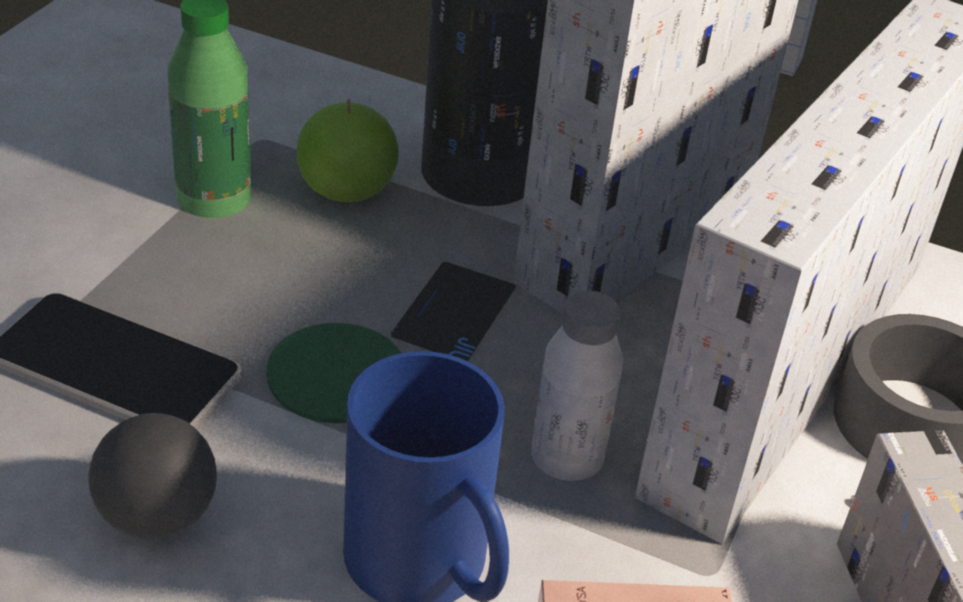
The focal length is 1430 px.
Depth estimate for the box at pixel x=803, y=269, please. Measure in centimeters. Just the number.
67.1

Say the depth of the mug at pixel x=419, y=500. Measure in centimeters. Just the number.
69.2

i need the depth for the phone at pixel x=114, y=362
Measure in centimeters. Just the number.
85.8

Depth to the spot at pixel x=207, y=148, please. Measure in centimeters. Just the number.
94.9

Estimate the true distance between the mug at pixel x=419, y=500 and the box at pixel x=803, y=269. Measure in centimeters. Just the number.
21.4

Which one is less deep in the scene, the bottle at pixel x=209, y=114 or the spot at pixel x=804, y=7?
bottle at pixel x=209, y=114

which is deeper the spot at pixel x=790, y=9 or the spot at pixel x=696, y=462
spot at pixel x=790, y=9

